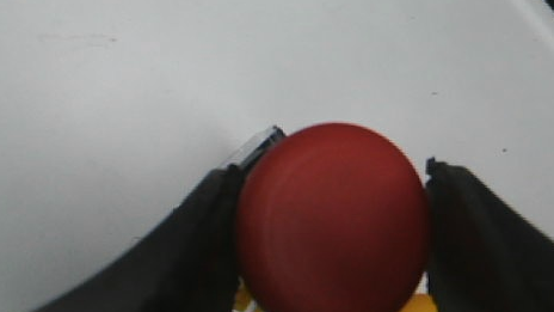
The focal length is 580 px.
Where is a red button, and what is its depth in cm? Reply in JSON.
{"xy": [333, 218], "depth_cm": 10.7}
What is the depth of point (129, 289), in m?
0.075
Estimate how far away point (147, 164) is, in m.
0.211
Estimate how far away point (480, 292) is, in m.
0.090
